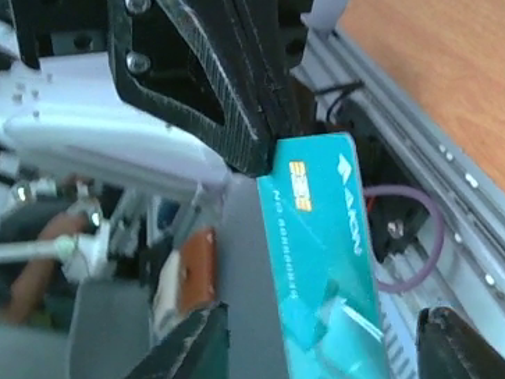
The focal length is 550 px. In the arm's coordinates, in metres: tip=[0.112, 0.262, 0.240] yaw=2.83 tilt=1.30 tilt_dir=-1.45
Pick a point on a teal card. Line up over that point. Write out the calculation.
Teal card: pixel (312, 194)
Spot straight below the gripper: (387, 348)
Offset right in the image ~ -0.003 m
Offset up in the image ~ 0.029 m
Image right, in the arm's axes = (cos(yaw), sin(yaw)) = (cos(2.83), sin(2.83)) = (-0.952, 0.307)
Image up, in the arm's axes = (-sin(yaw), cos(yaw)) = (-0.307, -0.952)
Move = offset right * image right + offset up * image up = -0.003 * (-0.952, 0.307) + 0.029 * (-0.307, -0.952) = (-0.006, -0.029) m
New position = tip + move = (0.112, 0.262) + (-0.006, -0.029) = (0.106, 0.233) m
Distance to move = sqrt((-0.006)**2 + (-0.029)**2) = 0.030 m
Lined up already (within 0.02 m)? 0.030 >= 0.02, so no
